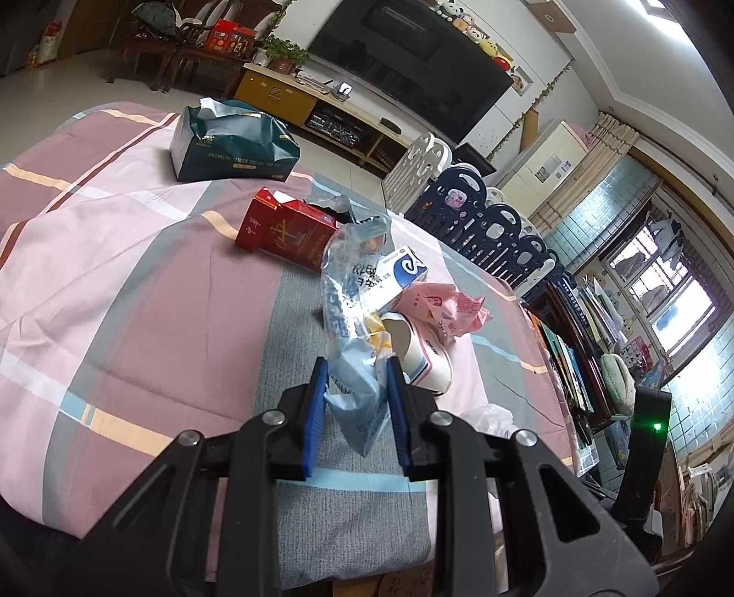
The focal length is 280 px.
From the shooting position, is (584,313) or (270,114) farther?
(270,114)

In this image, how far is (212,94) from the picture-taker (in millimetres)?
1654

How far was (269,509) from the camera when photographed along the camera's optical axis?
0.147ft

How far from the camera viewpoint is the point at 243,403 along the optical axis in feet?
0.546

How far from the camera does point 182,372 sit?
0.154m

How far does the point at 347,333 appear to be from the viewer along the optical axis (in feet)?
0.411

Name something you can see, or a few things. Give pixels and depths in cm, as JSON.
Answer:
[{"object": "checked tablecloth", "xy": [138, 276], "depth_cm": 16.7}, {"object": "dark green tissue pack", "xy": [234, 143], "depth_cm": 26.6}, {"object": "red carton", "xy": [294, 230], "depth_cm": 25.9}]

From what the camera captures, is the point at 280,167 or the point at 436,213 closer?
the point at 280,167

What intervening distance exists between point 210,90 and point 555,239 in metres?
3.727

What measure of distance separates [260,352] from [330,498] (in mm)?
117

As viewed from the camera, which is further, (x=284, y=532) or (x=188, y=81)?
(x=188, y=81)

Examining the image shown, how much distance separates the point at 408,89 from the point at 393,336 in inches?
100.67

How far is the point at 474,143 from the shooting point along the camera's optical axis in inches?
92.18

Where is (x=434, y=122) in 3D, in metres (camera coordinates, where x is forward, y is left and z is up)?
(2.194, -0.737, 1.606)

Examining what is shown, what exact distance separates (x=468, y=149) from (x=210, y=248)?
2.723m

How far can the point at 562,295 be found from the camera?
77.6 centimetres

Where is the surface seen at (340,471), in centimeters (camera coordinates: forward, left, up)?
(17.0, 1.1, -12.3)

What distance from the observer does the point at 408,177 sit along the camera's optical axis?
174.3 cm
